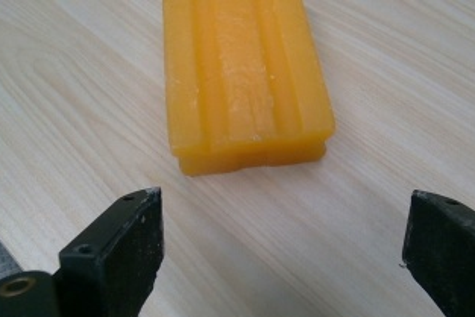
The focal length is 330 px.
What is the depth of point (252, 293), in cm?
14.3
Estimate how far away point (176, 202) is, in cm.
15.9
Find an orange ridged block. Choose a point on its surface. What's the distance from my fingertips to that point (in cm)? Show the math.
Where the fingertips would meet: pixel (277, 201), depth ≈ 11.2 cm
Orange ridged block: pixel (251, 117), depth ≈ 14.3 cm
Ahead = object depth − fingertip depth = 14.3 − 11.2 = 3.1 cm
Right of the fingertips ≈ -0.9 cm
Down from the fingertips ≈ -3.4 cm
Distance = √(ahead² + right² + down²) = √(3.1² + (-0.9)² + (-3.4)²) = 4.7 cm
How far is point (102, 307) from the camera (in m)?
0.07
